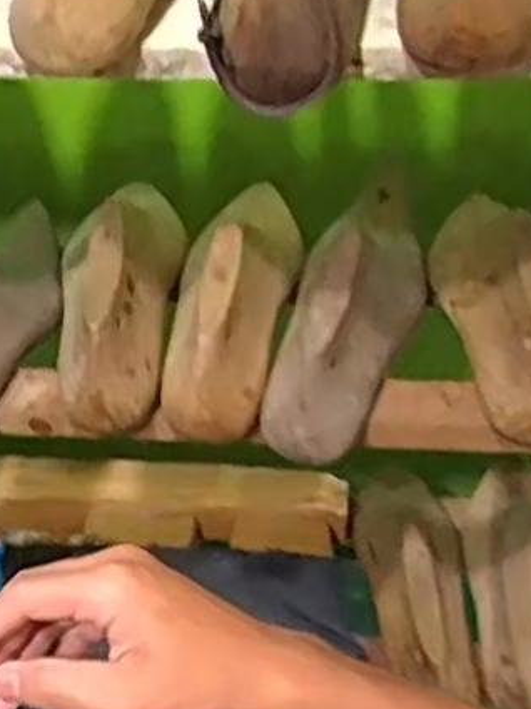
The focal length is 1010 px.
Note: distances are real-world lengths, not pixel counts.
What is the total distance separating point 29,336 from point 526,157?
0.50 m

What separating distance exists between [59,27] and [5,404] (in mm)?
248

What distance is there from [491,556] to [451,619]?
2.80 inches

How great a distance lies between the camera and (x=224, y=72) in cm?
41.8

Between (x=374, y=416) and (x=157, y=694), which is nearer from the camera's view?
(x=157, y=694)

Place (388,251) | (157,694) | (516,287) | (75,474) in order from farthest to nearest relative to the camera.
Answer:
1. (75,474)
2. (388,251)
3. (516,287)
4. (157,694)

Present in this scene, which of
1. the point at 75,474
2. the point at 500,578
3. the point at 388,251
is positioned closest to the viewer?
the point at 388,251

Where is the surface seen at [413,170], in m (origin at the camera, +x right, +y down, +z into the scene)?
(0.123, -0.152, 0.850)

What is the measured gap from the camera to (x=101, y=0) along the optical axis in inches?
17.04

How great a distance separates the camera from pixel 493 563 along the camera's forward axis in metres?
0.75

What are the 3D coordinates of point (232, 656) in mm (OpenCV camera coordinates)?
(-13, 125, 411)

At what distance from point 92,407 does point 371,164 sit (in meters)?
0.41

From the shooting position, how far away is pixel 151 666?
0.41 meters

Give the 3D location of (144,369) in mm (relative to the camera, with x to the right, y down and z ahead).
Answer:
(-68, 9, 567)

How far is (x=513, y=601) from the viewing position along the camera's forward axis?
2.268 feet

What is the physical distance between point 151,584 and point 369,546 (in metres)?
0.38

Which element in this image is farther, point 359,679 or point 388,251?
point 388,251

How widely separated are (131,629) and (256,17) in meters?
0.25

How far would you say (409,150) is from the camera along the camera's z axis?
83.4 centimetres

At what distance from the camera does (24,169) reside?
36.05 inches

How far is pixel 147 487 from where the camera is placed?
81.5 centimetres

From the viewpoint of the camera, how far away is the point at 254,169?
899 millimetres

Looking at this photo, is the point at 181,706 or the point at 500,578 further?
the point at 500,578
